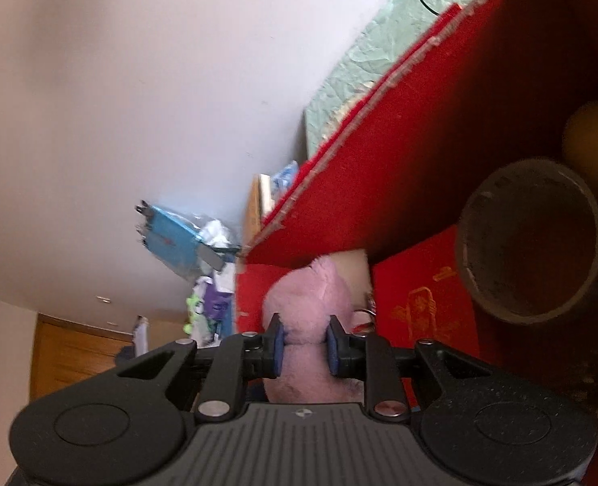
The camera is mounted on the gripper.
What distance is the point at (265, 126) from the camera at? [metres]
0.595 m
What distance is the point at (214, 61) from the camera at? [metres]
0.457 m
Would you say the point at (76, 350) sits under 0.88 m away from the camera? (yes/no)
no
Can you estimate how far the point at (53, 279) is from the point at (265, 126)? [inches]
56.3 in
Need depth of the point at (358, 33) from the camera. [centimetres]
41.7 cm
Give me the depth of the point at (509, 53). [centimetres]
9.1 cm
